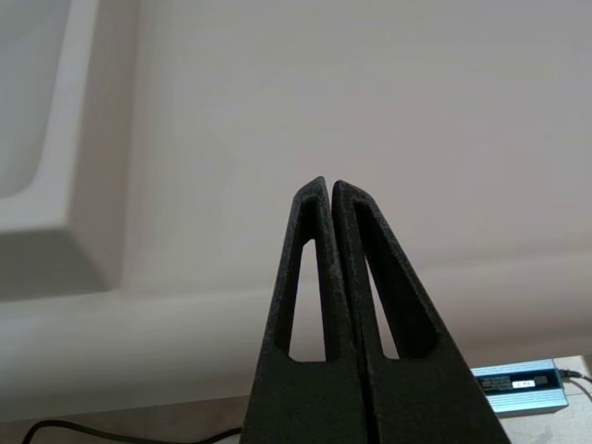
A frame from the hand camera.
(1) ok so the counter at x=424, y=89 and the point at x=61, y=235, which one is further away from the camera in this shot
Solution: The counter at x=424, y=89
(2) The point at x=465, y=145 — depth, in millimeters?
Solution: 281 millimeters
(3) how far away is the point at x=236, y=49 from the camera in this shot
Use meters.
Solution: 0.327 meters
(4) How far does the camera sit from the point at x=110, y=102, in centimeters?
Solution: 25.4 centimeters
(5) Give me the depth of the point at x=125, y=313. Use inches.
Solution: 9.0 inches
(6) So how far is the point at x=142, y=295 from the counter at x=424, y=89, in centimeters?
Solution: 19.5 centimeters
